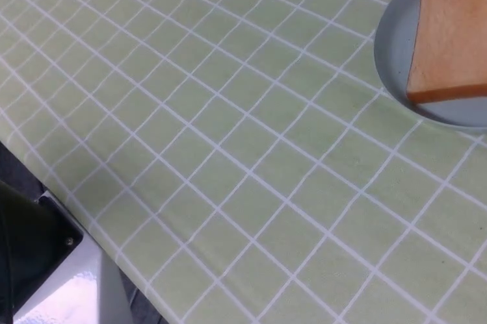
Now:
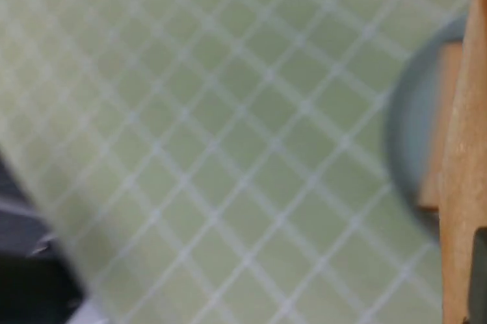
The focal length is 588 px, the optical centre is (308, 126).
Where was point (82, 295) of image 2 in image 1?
[80, 235]
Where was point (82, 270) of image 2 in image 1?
[82, 212]
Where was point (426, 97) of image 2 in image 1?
[408, 26]
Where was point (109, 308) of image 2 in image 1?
[108, 239]
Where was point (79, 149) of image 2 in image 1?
[85, 117]
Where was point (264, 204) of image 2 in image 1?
[266, 129]
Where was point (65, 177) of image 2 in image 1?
[69, 141]
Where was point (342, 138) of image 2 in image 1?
[336, 70]
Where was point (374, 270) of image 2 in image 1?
[369, 158]
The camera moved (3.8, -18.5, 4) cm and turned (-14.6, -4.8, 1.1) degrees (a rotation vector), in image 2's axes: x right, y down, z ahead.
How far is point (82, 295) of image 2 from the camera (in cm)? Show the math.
In image 1: (80, 235)
Lens distortion: small
Corrected for the turn = (80, 235) rotated by (14.6, 4.8, -1.1) degrees = (139, 87)
Shift in y = 87 - 295 = -208 px
Pixels from centre = 87 - 126 = -39 px
Depth = (focal length · move down - pixels from centre · move ahead) / shift = (588 · (-18.5) - (-39) · 4) / (-208) = (-10878 - (-156)) / (-208) = -10722 / (-208) = 51.5 cm
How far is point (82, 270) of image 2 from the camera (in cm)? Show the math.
In image 1: (82, 212)
Lens distortion: small
Corrected for the turn = (82, 212) rotated by (14.6, 4.8, -1.1) degrees = (138, 65)
Shift in y = 65 - 270 = -205 px
Pixels from centre = 65 - 126 = -61 px
Depth = (focal length · move down - pixels from centre · move ahead) / shift = (588 · (-18.5) - (-61) · 4) / (-205) = (-10878 - (-244)) / (-205) = -10634 / (-205) = 51.9 cm
